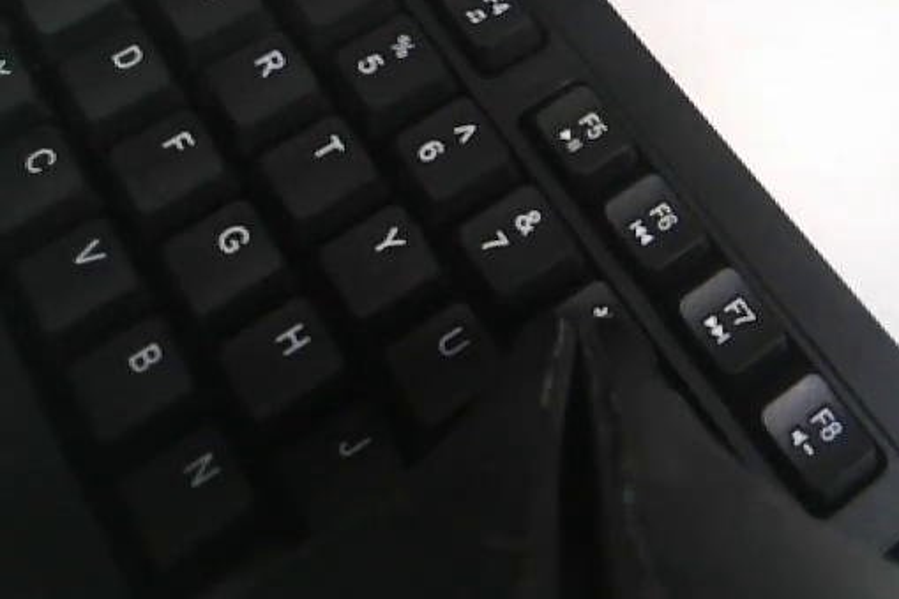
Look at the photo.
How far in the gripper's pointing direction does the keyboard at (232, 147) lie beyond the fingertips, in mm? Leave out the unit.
34
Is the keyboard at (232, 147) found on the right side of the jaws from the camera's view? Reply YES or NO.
NO
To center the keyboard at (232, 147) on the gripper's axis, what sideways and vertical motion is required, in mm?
left: 55, up: 30
